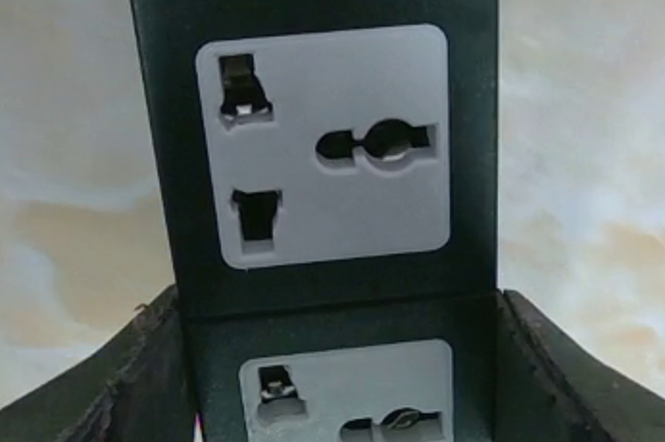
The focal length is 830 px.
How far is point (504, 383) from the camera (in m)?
0.134
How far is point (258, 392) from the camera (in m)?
0.132
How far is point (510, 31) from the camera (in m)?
0.146
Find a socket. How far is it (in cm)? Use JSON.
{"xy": [325, 102], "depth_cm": 11.4}
